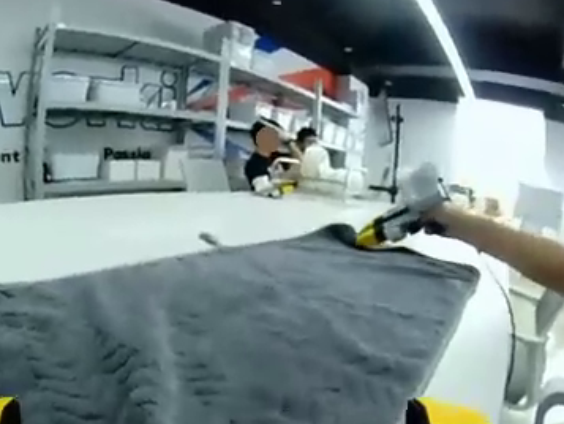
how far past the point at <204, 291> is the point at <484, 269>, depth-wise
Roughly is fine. 32 centimetres
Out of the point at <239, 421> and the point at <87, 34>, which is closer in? the point at <239, 421>
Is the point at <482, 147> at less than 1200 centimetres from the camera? yes
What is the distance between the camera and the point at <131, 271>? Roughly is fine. 35 centimetres
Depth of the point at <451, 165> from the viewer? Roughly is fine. 575 centimetres
